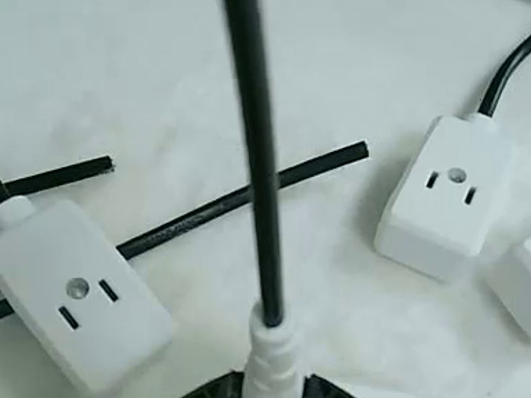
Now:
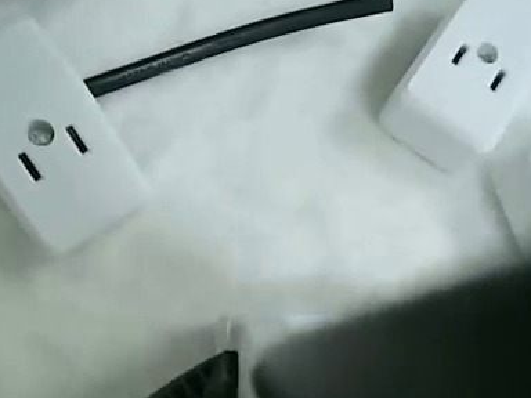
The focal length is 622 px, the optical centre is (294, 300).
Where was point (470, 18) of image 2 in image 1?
[435, 151]
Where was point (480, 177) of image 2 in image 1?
[476, 280]
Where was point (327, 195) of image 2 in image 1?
[337, 315]
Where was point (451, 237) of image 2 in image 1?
[460, 336]
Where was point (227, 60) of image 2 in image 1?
[234, 216]
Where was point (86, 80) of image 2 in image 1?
[117, 246]
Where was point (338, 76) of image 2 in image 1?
[332, 216]
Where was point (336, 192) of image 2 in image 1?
[346, 311]
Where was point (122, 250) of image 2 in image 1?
[155, 388]
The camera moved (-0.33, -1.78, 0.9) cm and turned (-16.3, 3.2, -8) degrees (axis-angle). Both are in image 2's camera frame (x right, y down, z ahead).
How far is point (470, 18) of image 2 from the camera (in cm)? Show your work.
Same point in image 1: (435, 151)
Lens distortion: small
Without the rotation = (435, 151) rotated by (16.3, -3.2, 8) degrees = (447, -30)
Disparity in y = -30 - 18 = -48 px
Pixels from centre = -30 - 300 = -330 px
Depth = (focal length · move down - pixels from centre · move ahead) / disparity = (622 · (-1.78) - (-330) · 0.9) / (-48) = (-1107.16 - (-297)) / (-48) = -810.16 / (-48) = 16.9 cm
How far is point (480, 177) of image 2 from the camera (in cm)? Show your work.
Same point in image 1: (476, 280)
Lens distortion: small
Without the rotation = (476, 280) rotated by (16.3, -3.2, 8) degrees = (460, 123)
Disparity in y = 123 - 177 = -54 px
Pixels from centre = 123 - 300 = -177 px
Depth = (focal length · move down - pixels from centre · move ahead) / disparity = (622 · (-1.78) - (-177) · 0.9) / (-54) = (-1107.16 - (-159.3)) / (-54) = -947.86 / (-54) = 17.6 cm
